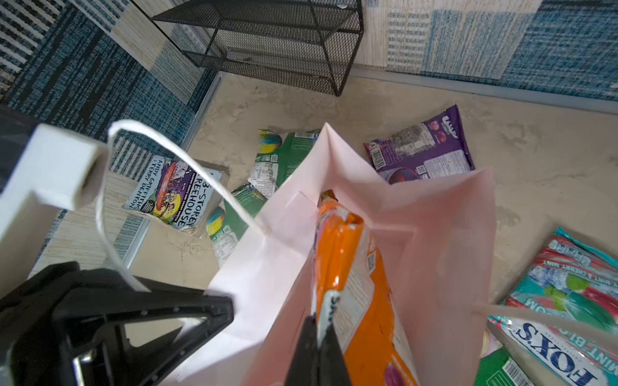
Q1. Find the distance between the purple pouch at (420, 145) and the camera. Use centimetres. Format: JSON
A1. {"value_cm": 38.7}

